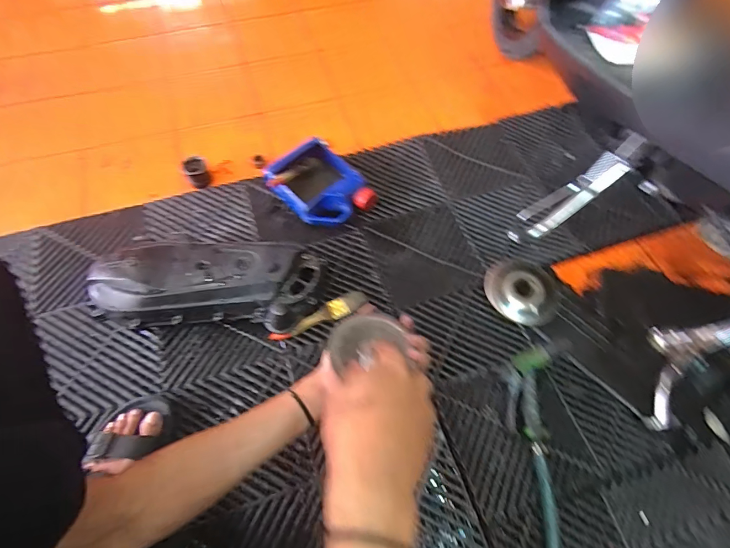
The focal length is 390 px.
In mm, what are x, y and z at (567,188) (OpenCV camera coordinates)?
(329, -140, 635)

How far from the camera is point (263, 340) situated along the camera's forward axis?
67.8 centimetres

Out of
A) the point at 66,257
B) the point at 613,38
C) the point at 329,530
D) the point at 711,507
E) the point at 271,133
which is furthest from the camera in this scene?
the point at 271,133

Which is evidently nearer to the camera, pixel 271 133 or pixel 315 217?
pixel 315 217

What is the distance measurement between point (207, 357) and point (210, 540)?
264mm

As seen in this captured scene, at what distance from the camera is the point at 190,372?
2.124ft

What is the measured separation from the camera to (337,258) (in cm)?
76.3

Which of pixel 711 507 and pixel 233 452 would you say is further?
pixel 711 507

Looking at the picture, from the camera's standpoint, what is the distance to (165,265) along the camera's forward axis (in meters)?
0.647

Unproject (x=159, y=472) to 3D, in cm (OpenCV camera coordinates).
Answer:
(-20.8, 20.0, 39.5)

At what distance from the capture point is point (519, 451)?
0.600 metres

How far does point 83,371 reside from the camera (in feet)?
2.111

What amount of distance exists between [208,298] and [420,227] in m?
0.425

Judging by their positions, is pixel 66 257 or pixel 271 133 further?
pixel 271 133

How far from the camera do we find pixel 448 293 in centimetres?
72.9

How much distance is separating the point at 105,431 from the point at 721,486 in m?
0.910

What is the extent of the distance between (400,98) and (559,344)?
0.843 m

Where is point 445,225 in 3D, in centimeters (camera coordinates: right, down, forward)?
(16.4, -10.0, 79.6)

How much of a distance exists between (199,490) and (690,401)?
727mm

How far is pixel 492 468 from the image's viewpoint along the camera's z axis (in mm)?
593

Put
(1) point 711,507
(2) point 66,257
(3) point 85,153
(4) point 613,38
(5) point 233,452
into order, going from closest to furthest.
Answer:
(5) point 233,452 → (1) point 711,507 → (4) point 613,38 → (2) point 66,257 → (3) point 85,153

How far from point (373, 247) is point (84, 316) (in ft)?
1.742

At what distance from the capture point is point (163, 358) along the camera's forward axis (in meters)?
0.658
